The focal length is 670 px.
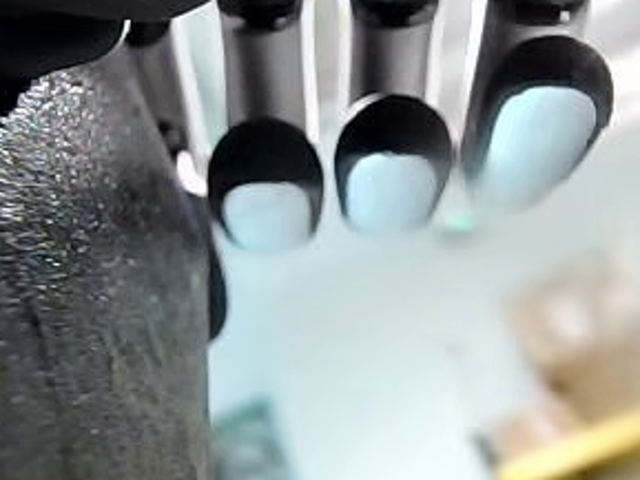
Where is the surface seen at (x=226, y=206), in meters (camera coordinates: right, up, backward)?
(-0.016, 0.006, -0.116)

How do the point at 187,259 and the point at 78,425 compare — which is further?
the point at 187,259

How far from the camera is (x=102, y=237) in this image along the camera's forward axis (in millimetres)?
76

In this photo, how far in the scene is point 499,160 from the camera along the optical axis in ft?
0.369

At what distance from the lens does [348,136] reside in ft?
0.394

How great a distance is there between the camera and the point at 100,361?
0.065 meters

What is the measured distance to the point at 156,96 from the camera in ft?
0.374

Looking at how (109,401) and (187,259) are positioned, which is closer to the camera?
(109,401)

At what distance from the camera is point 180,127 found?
0.124 meters

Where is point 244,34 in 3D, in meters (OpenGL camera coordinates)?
(-0.012, 0.033, -0.106)

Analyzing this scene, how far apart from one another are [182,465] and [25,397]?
0.022 metres

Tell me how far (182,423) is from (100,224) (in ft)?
0.081

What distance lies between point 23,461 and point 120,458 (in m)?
0.011

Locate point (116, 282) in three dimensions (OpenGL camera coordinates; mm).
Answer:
(-23, -5, -74)

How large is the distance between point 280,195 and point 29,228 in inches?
2.12

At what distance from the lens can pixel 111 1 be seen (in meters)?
0.062

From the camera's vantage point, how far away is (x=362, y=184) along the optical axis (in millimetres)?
121

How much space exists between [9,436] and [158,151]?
52mm

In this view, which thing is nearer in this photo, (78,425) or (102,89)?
(78,425)

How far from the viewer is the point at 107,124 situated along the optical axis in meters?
0.083
